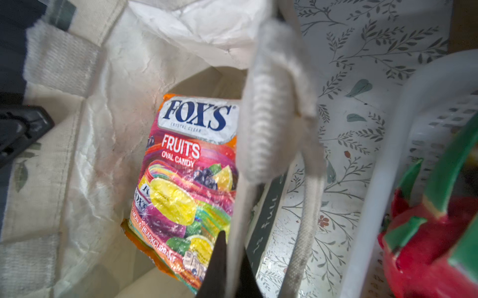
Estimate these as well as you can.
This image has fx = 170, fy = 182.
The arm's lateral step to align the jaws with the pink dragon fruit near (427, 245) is 157mm right.
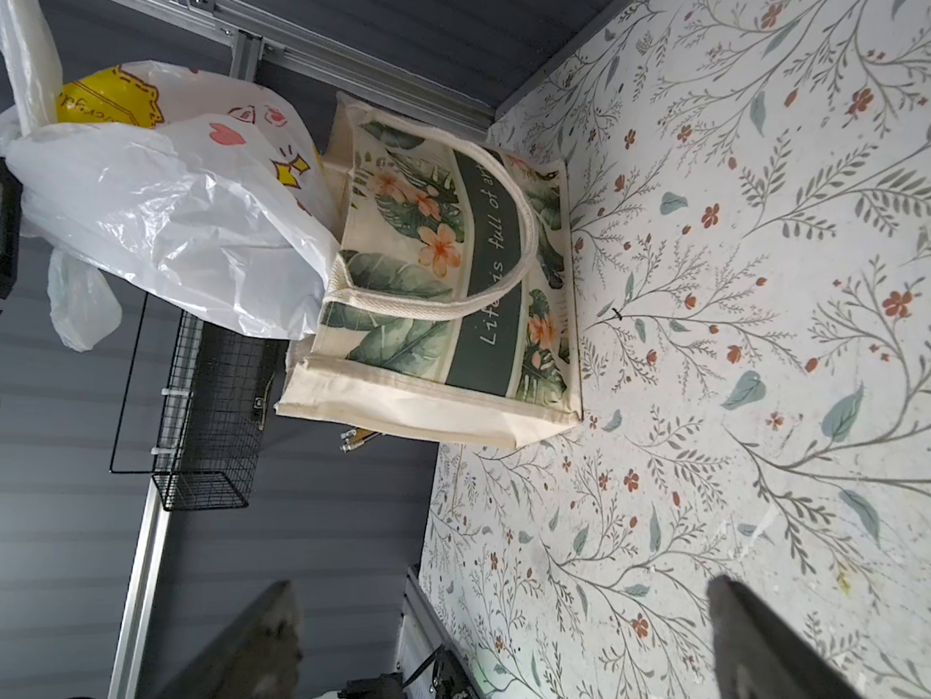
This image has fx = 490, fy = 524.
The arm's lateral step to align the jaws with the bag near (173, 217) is 228mm left.
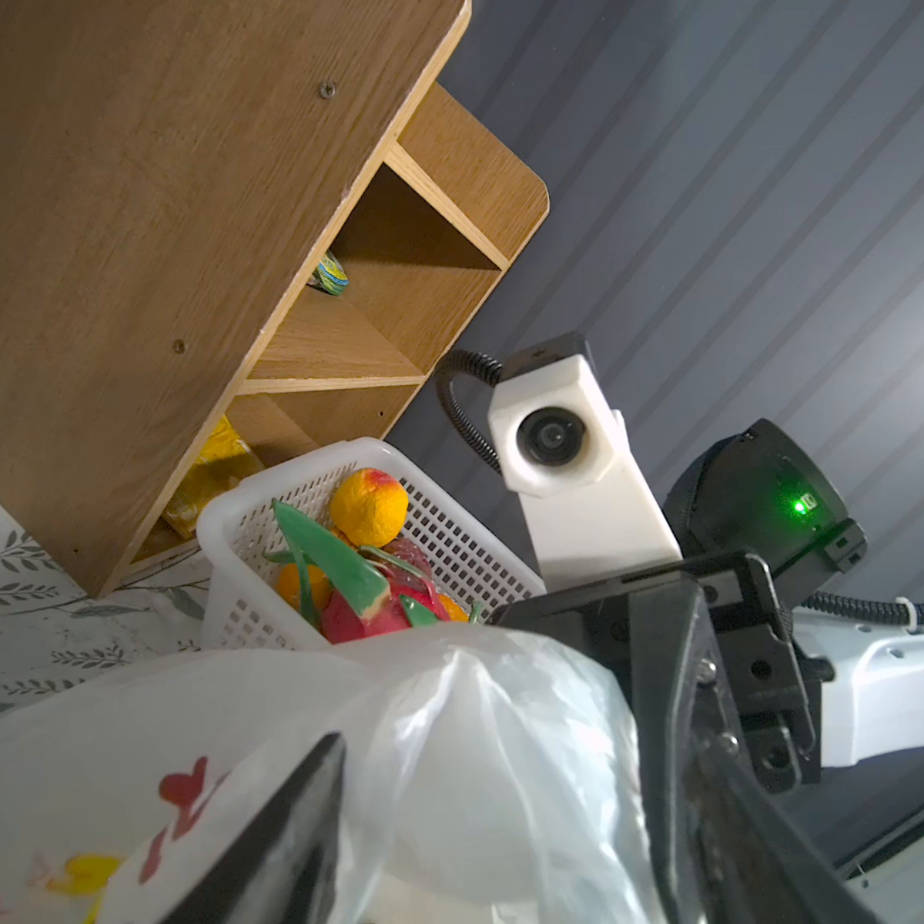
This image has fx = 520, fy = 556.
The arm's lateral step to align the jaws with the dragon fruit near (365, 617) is 100mm left.
